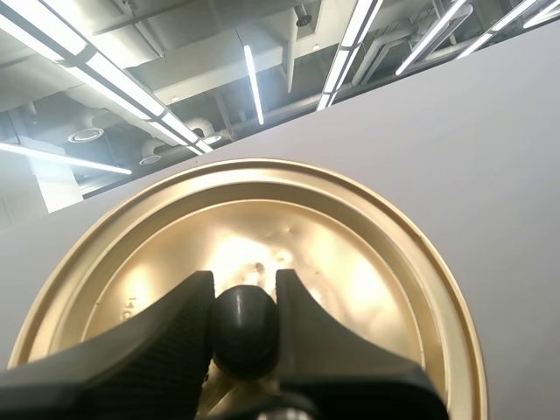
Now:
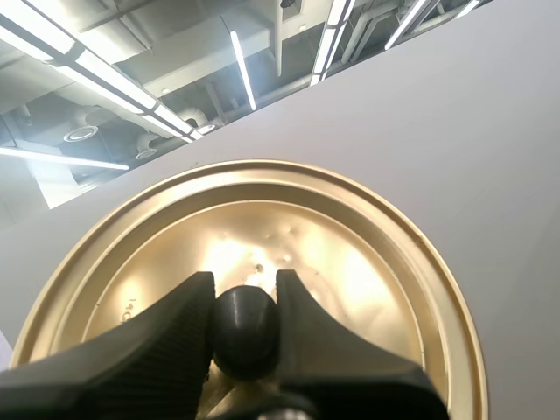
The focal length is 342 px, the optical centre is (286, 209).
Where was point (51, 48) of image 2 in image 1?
[62, 48]
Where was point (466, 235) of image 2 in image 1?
[491, 283]
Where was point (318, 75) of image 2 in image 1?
[327, 95]
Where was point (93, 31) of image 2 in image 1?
[106, 35]
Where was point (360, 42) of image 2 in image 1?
[372, 65]
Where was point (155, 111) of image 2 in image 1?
[162, 118]
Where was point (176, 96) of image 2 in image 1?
[184, 105]
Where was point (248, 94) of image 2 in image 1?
[257, 109]
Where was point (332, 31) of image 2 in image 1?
[346, 52]
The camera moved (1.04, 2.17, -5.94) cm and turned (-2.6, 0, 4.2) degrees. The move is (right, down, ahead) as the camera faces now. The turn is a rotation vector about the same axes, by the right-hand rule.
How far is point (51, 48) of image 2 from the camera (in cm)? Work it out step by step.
In image 1: (62, 48)
Lens distortion: small
Without the rotation = (62, 48) rotated by (2.6, 0, -4.2) degrees = (45, 46)
Shift in x = 45 − 51 = -6 px, too small to triangulate
Depth ≈ 185.4 cm
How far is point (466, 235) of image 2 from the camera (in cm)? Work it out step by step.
In image 1: (491, 283)
Lens distortion: small
Without the rotation = (491, 283) rotated by (2.6, 0, -4.2) degrees = (494, 252)
Shift in x = 494 − 466 = 28 px
Pixels from centre = 494 − 286 = 208 px
Depth = (focal length × move right − pixels from centre × move ahead) ÷ shift = (342 × 1.04 − 208 × (-5.94)) ÷ 28 = (355.68 − (-1235.52)) ÷ 28 = 1591.2 ÷ 28 = 56.8 cm
